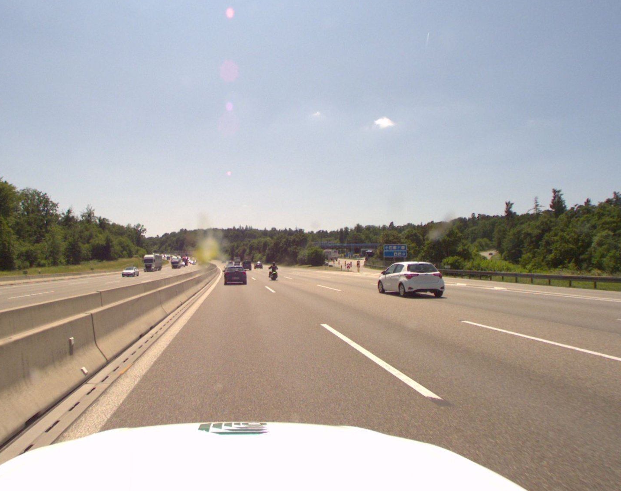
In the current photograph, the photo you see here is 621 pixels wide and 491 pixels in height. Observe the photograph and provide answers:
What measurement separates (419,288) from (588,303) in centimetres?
502

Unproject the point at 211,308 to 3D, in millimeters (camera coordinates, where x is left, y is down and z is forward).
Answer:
(3506, 2147, 14117)

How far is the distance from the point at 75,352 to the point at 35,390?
136 centimetres

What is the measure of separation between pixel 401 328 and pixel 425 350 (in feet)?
8.22

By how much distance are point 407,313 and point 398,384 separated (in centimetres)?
775

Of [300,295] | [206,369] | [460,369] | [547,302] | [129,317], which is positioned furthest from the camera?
[300,295]

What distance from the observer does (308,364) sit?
623cm

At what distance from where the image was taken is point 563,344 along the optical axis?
8315 mm

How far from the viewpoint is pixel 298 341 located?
8.26 metres

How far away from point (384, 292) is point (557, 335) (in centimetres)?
1205

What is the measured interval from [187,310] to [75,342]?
8197 millimetres

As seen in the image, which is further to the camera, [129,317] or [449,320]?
[449,320]

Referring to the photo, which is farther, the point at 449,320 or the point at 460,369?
the point at 449,320

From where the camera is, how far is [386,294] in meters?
19.5

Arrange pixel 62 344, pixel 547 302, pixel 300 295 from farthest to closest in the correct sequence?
1. pixel 300 295
2. pixel 547 302
3. pixel 62 344

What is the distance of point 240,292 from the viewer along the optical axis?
22006 mm

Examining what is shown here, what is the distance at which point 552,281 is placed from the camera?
31.7 metres

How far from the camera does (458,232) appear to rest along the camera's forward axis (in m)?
65.8

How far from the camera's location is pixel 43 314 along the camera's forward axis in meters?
7.73

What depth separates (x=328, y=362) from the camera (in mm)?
6441

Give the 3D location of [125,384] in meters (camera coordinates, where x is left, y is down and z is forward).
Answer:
(2.34, 1.74, 4.90)

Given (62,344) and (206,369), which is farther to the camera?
(206,369)

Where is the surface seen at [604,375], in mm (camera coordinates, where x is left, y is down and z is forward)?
(-3621, 1649, 6139)
